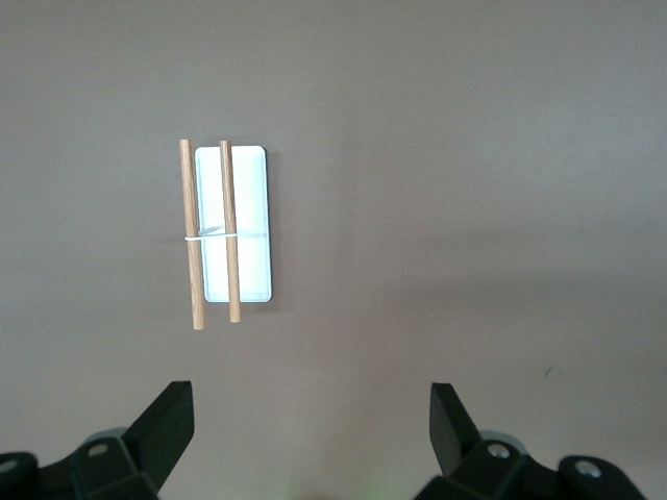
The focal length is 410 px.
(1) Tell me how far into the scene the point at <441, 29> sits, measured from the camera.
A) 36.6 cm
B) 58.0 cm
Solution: B) 58.0 cm
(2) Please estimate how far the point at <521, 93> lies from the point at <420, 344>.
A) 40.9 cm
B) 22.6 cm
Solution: A) 40.9 cm
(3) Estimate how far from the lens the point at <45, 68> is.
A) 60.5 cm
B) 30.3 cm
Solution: A) 60.5 cm
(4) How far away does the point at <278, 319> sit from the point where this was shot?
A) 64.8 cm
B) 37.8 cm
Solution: A) 64.8 cm
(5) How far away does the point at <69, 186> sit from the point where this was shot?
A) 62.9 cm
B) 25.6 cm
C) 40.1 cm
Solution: A) 62.9 cm
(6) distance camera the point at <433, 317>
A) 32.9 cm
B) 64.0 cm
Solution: B) 64.0 cm
